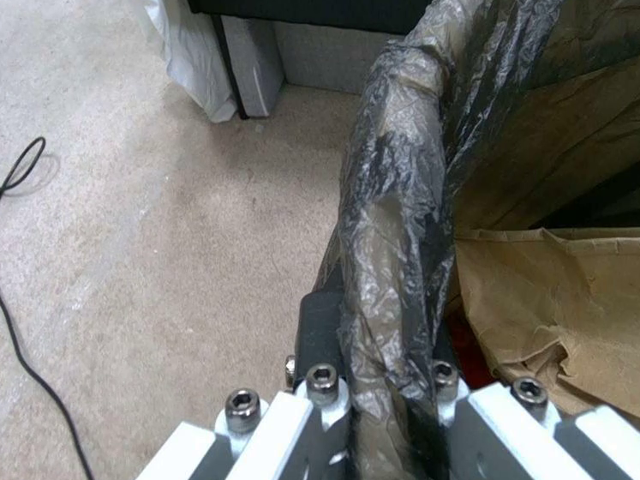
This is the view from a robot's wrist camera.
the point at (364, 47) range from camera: 69.8 cm
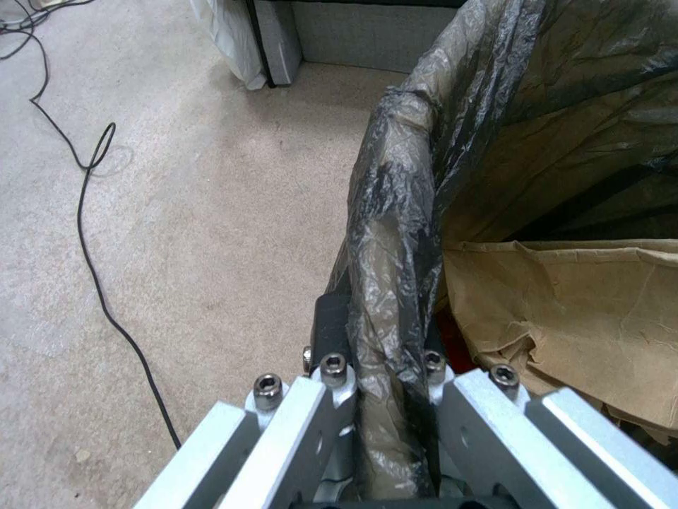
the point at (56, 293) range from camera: 62.3 cm
